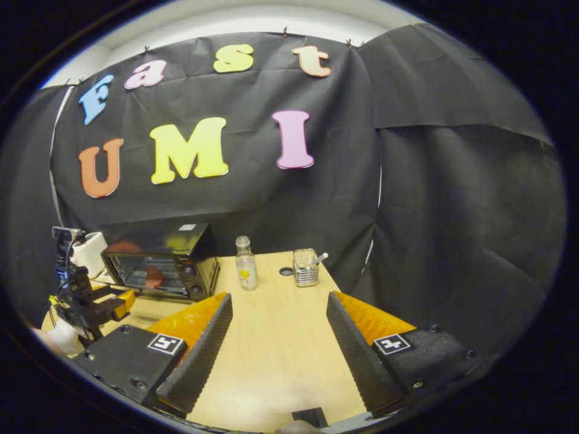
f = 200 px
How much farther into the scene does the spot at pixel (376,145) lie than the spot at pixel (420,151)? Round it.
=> 23 cm
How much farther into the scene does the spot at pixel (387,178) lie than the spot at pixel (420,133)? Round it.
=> 25 cm
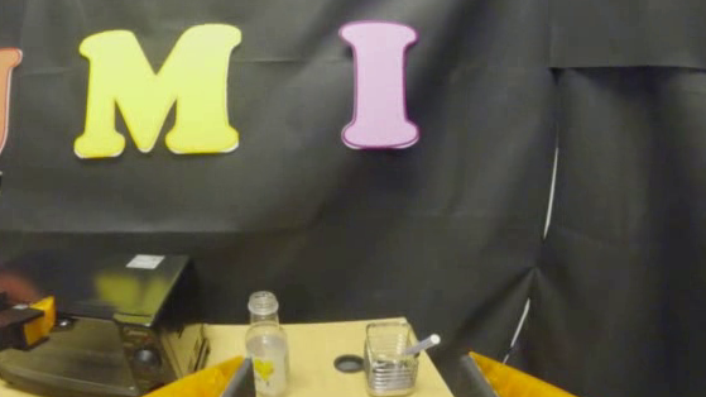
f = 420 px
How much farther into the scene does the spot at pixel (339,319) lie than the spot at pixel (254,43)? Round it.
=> 12 cm
